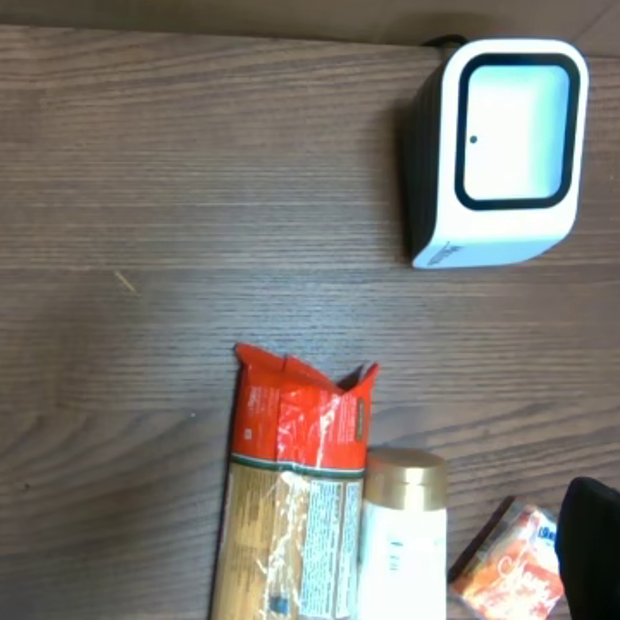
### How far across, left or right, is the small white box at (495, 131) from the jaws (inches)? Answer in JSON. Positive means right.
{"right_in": 5.4}

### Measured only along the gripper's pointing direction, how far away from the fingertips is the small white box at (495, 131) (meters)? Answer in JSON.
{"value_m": 0.258}

